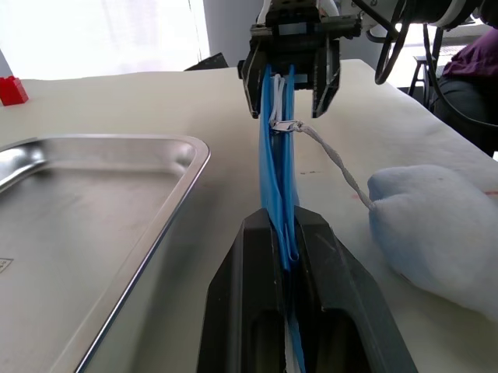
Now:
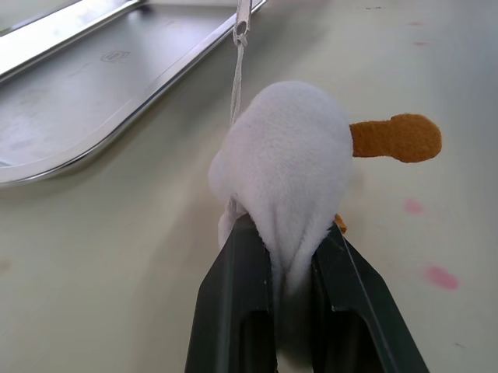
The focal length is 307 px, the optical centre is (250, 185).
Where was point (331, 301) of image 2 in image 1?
on the gripper
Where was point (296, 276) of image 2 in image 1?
moved
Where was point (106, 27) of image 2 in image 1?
out of view
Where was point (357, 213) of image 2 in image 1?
out of view
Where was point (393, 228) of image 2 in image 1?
out of view
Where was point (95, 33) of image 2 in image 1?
out of view
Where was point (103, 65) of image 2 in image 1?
out of view
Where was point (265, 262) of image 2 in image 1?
on the gripper
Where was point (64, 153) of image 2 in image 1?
out of view
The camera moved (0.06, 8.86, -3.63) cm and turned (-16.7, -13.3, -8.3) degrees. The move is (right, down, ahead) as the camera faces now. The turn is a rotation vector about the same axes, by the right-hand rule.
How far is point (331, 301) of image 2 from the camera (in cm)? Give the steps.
Same point in image 1: it moves with the camera, so can't triangulate
Depth by eye ~ 5.7 cm
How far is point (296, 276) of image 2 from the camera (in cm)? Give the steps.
Same point in image 1: it moved, so can't triangulate
Depth by eye ~ 6.7 cm
